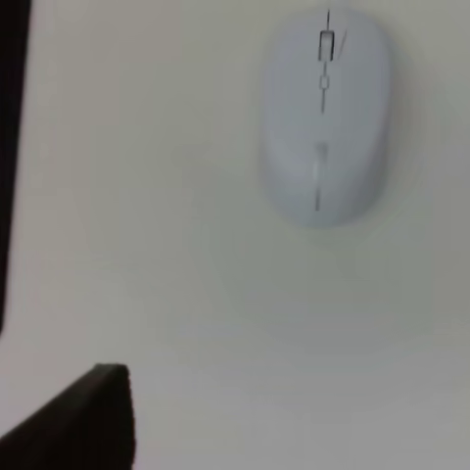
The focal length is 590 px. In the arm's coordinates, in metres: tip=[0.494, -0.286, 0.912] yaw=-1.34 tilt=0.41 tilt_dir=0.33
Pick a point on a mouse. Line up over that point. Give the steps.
Mouse: pixel (325, 114)
Spot straight below the gripper: (317, 302)
Error right in the picture ≈ 0.003 m
Error up in the picture ≈ 0.089 m
Picture right, in the arm's axes = (cos(yaw), sin(yaw)) = (cos(-1.34), sin(-1.34)) = (0.229, -0.973)
Picture up, in the arm's axes = (-sin(yaw), cos(yaw)) = (0.973, 0.229)
Move = error right * picture right + error up * picture up = 0.003 * (0.229, -0.973) + 0.089 * (0.973, 0.229) = (0.087, 0.017) m
Goal = tip + move = (0.494, -0.286) + (0.087, 0.017) = (0.581, -0.269) m
Length of the move = sqrt(0.087^2 + 0.017^2) = 0.089 m
Lined up before the move (within 0.02 m)? 0.089 >= 0.02, so no
